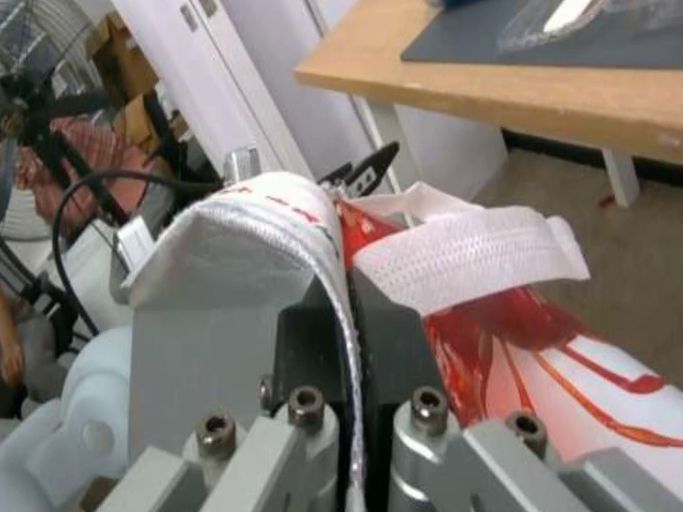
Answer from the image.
the white strap handle near (470, 254) vs pixel (16, 103) nearer camera: white strap handle near (470, 254)
pixel (494, 186) camera distance (millimeters): 1556
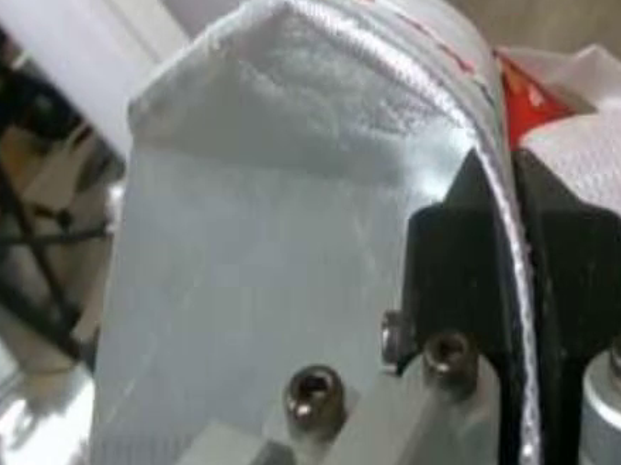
pixel (601, 346) camera distance (millimeters): 90
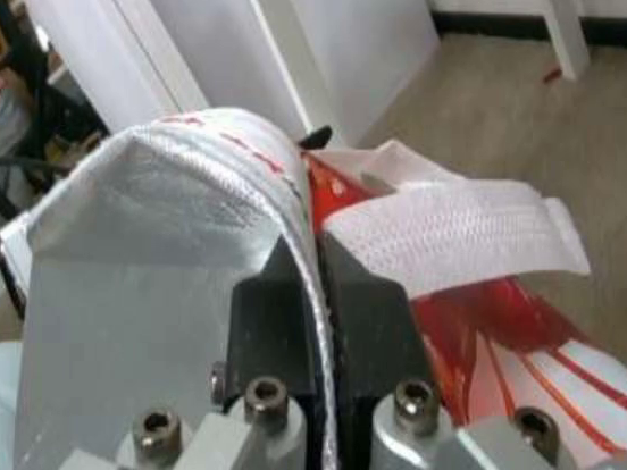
pixel (551, 166) camera distance (millimeters): 1072
